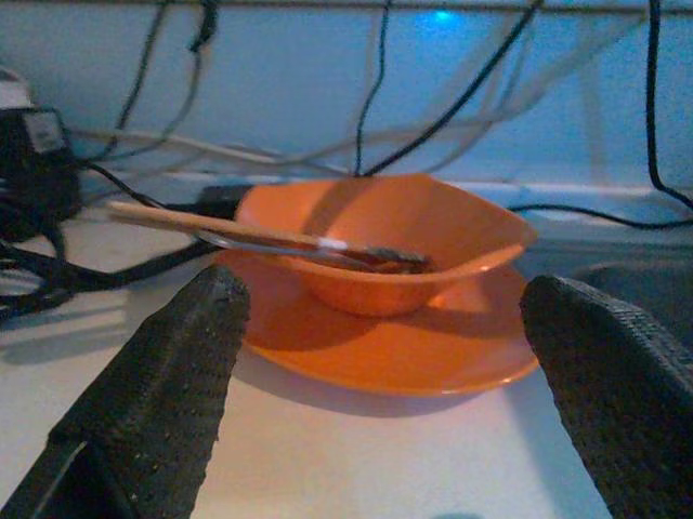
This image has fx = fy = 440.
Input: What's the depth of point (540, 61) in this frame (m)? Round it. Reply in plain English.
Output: The depth of point (540, 61) is 0.40 meters.
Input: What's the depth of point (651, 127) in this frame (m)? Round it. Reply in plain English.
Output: The depth of point (651, 127) is 0.36 meters.
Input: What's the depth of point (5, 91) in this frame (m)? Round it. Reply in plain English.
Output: The depth of point (5, 91) is 0.39 meters.
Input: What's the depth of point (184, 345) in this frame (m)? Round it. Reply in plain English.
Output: The depth of point (184, 345) is 0.07 meters.
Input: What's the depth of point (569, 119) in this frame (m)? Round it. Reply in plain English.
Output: The depth of point (569, 119) is 0.43 meters.
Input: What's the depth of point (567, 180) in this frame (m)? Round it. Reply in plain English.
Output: The depth of point (567, 180) is 0.46 meters.
